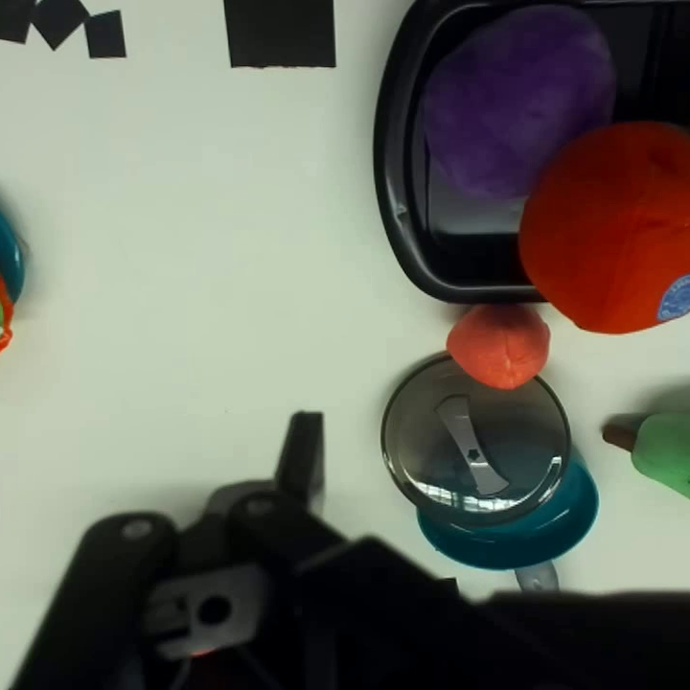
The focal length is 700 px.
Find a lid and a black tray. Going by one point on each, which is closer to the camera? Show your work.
Lid: pixel (474, 439), depth ≈ 40.1 cm
Black tray: pixel (679, 36), depth ≈ 31.1 cm
Comparison: 31.1 < 40.1
Closer: black tray
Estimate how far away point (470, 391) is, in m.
0.407
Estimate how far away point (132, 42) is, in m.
0.330
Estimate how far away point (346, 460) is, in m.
0.463
